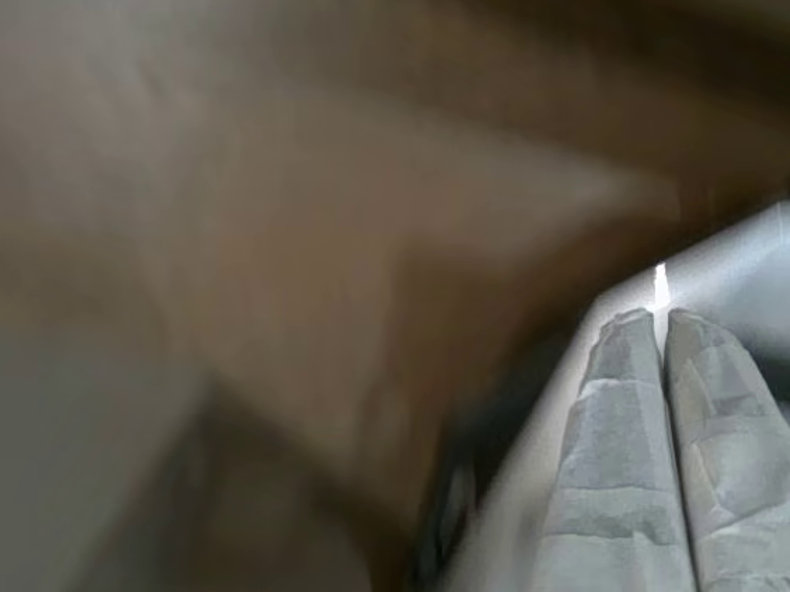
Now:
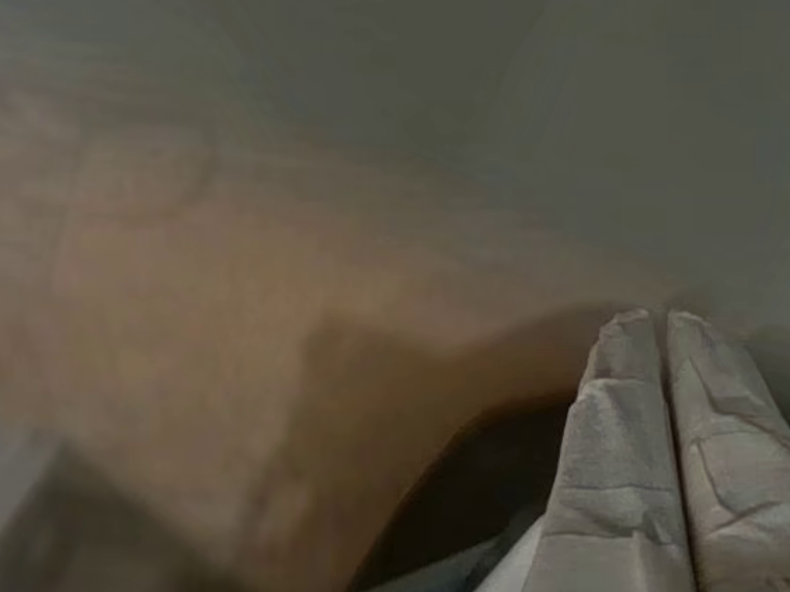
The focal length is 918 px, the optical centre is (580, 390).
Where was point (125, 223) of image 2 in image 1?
[249, 184]
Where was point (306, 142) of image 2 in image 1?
[381, 101]
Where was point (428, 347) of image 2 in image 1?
[493, 260]
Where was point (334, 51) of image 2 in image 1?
[396, 26]
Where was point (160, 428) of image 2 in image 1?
[287, 356]
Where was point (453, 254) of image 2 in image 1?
[504, 179]
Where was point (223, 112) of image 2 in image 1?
[317, 86]
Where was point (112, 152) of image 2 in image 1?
[236, 128]
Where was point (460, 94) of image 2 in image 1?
[495, 47]
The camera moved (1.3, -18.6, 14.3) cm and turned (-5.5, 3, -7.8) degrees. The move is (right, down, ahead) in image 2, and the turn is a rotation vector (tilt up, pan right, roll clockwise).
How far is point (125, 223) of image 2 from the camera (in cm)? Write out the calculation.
Same point in image 1: (249, 184)
Lens distortion: small
Without the rotation = (249, 184) rotated by (5.5, -3, 7.8) degrees = (222, 35)
Shift in y = 35 - 223 = -188 px
Pixels from centre = 35 - 390 = -355 px
Depth = (focal length × move down - pixels from centre × move ahead) / shift = (918 × (-18.6) - (-355) × 14.3) / (-188) = (-17074.8 - (-5076.5)) / (-188) = -11998.3 / (-188) = 63.8 cm
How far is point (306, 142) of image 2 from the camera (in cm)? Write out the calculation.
Same point in image 1: (381, 101)
Lens distortion: small
Without the rotation = (381, 101) rotated by (5.5, -3, 7.8) degrees = (371, -33)
Shift in y = -33 - 142 = -175 px
Pixels from centre = -33 - 390 = -423 px
Depth = (focal length × move down - pixels from centre × move ahead) / shift = (918 × (-18.6) - (-423) × 14.3) / (-175) = (-17074.8 - (-6048.9)) / (-175) = -11025.9 / (-175) = 63.0 cm
